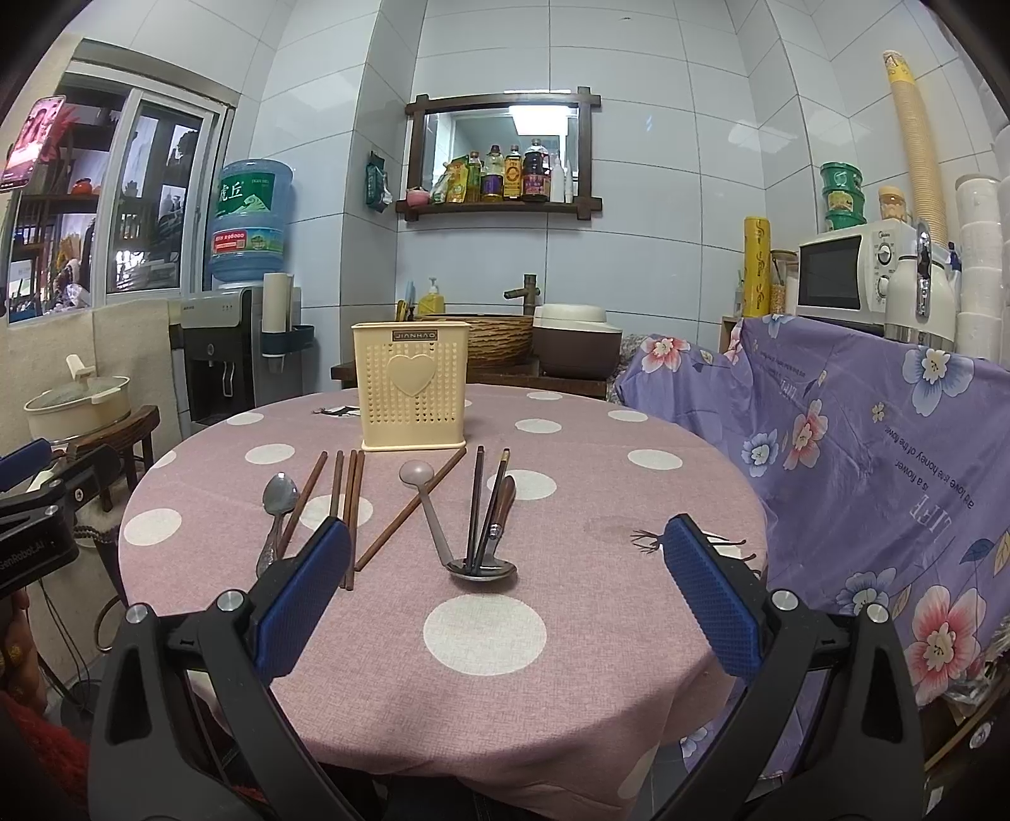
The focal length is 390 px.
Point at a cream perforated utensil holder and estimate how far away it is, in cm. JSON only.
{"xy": [411, 366], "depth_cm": 44.6}
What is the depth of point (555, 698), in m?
0.15
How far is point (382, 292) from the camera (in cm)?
136.2
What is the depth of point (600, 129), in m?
1.18
